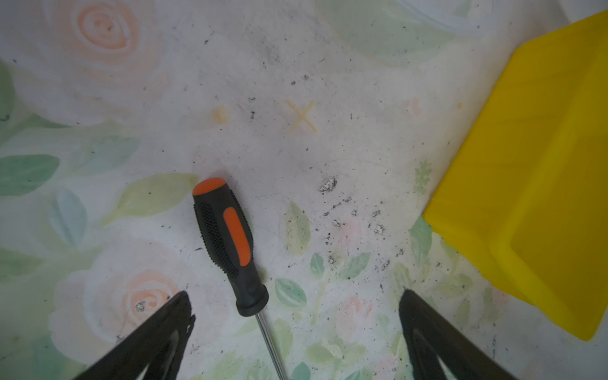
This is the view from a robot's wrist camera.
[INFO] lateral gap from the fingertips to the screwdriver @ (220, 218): Left: 5 cm.
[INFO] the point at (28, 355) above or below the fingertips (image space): Below.
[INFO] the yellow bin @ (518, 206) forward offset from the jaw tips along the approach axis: 6 cm.
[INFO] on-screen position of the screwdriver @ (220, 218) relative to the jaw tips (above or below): Above.
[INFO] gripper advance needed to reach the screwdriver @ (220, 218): 5 cm.
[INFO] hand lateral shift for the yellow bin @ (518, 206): Right: 16 cm.
